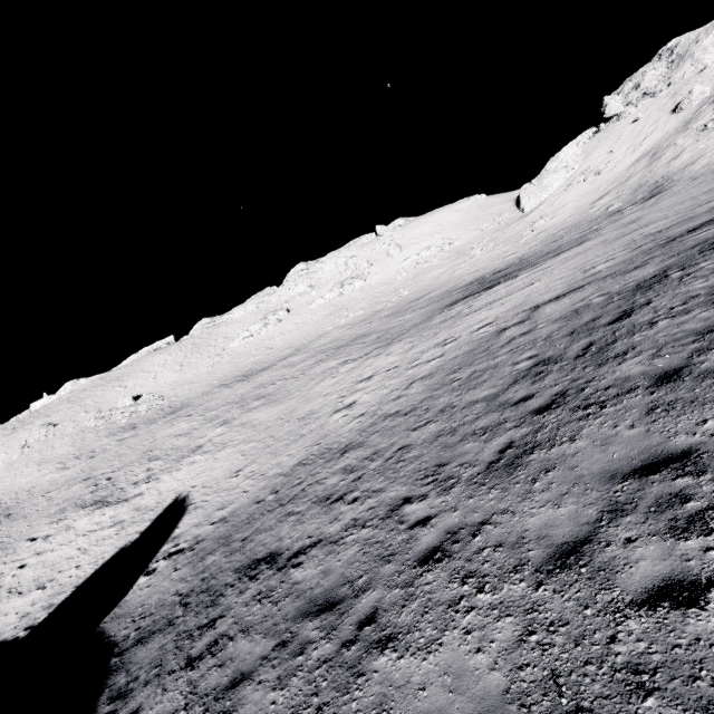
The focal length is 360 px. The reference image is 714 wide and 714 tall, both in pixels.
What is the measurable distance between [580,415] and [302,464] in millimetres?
12074

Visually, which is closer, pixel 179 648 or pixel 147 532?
pixel 179 648

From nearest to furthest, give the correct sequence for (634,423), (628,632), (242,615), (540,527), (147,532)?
(628,632) < (540,527) < (634,423) < (242,615) < (147,532)

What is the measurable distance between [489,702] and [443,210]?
272ft

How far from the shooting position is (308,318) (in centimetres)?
6306

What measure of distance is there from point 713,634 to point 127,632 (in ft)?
48.6

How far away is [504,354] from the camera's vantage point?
12.8 m

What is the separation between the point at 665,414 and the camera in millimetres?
5609

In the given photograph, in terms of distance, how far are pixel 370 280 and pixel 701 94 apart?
4679cm

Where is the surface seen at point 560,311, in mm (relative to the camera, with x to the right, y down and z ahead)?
(7637, -1695, 13391)

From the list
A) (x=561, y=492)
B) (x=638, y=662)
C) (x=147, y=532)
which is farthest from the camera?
(x=147, y=532)

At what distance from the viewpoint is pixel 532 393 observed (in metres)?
9.03

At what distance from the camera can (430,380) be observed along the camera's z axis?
1535cm

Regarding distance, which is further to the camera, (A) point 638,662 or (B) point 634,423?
(B) point 634,423

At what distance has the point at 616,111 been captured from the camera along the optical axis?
53344 mm

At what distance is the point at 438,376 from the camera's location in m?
15.1

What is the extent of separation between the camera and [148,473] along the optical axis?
1109 inches

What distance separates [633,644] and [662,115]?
2498 inches

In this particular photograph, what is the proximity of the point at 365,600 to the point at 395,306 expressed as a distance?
44.9 m

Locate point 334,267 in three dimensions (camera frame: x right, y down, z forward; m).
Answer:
(-5.04, -19.79, 78.69)

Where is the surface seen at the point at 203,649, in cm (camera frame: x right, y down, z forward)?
(-338, 646, 787)

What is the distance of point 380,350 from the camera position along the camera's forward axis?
89.4ft
